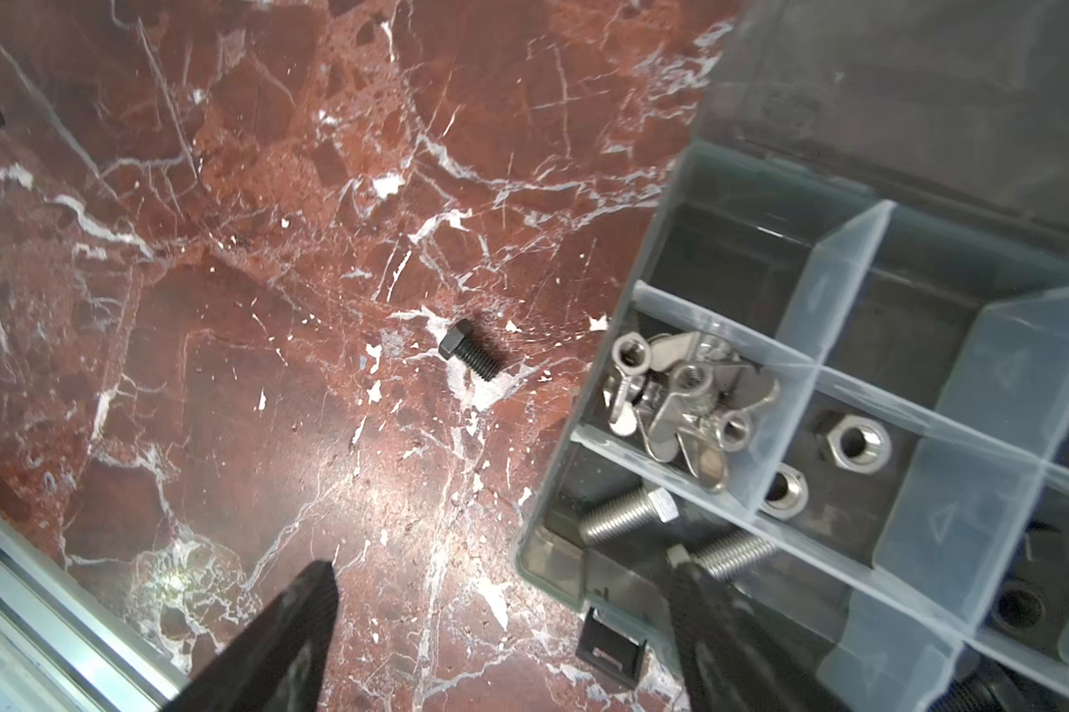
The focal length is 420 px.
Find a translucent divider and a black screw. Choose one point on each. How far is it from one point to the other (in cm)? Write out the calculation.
Translucent divider: at (841, 256), depth ~ 17.5 cm
Black screw: at (457, 345), depth ~ 23.3 cm
Gap across the image ~ 16.9 cm
Depth gap = 23.3 - 17.5 = 5.8 cm
Distance = sqrt(gap across the image**2 + depth gap**2) = sqrt(16.9**2 + 5.8**2) = 17.9 cm
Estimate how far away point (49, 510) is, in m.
0.320
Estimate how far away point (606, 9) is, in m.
0.245
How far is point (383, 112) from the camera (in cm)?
27.5
